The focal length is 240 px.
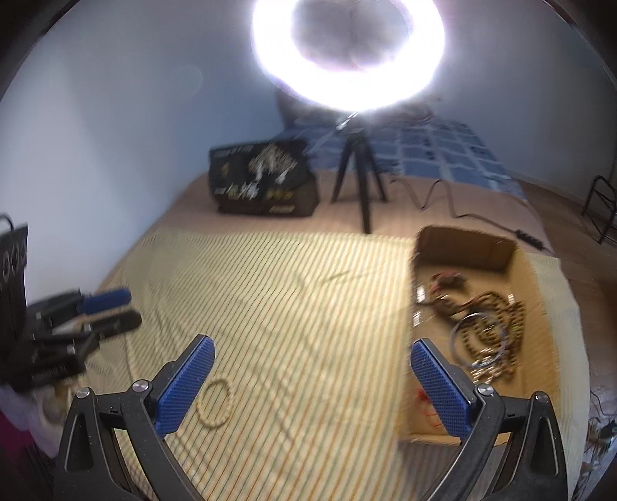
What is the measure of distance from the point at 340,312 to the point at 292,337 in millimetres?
68

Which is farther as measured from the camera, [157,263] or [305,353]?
[157,263]

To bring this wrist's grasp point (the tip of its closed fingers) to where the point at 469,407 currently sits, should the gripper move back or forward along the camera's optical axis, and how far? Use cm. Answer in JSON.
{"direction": "back", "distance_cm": 7.4}

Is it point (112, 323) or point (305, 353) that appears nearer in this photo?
point (112, 323)

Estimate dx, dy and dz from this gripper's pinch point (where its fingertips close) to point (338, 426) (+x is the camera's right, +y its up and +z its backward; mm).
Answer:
(27, -124, -72)

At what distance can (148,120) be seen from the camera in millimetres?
446

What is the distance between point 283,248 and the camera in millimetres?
395

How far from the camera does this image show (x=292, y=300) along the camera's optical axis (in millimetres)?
319

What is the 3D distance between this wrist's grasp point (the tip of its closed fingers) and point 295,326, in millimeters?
167

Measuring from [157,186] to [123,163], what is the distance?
13.7 cm

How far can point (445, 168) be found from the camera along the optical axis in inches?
23.06

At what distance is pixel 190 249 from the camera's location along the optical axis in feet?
1.437

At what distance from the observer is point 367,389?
223 mm

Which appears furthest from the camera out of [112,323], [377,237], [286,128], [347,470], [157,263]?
[286,128]

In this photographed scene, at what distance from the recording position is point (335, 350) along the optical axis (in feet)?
0.855

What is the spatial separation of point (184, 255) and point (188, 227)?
0.109 metres

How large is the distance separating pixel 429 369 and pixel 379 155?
74.3cm

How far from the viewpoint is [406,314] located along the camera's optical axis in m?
0.275

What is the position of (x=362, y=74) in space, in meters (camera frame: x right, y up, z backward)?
(0.074, 0.277, -0.251)

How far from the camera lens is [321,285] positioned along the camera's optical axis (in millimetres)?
332

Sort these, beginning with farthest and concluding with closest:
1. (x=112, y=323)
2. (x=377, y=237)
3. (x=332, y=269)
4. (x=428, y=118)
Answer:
(x=428, y=118), (x=377, y=237), (x=332, y=269), (x=112, y=323)

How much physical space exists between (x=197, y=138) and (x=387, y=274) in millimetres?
727

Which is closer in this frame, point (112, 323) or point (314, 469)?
point (112, 323)

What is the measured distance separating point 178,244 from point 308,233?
285 mm

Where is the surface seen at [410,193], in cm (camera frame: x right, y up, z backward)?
(22.2, 16.4, -47.5)

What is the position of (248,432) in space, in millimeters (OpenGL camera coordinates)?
(-67, -177, -204)

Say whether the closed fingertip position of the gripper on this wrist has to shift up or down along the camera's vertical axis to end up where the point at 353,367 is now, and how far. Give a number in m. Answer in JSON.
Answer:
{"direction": "down", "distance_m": 0.074}
